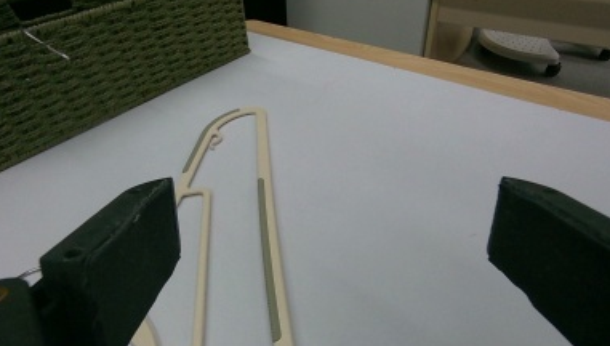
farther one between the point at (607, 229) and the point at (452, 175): the point at (452, 175)
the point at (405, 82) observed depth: 44cm
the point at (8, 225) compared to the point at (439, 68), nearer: the point at (8, 225)
